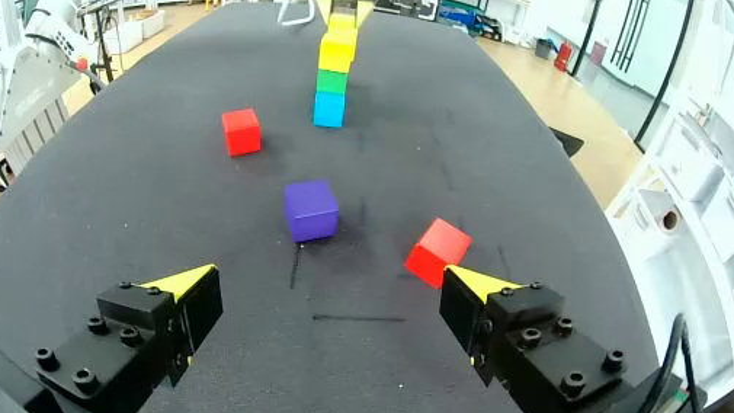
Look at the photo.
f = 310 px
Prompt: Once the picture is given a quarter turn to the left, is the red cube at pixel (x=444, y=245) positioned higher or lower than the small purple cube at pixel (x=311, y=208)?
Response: Higher.

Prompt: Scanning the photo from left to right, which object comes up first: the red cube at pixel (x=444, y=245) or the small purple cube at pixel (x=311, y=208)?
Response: The small purple cube.

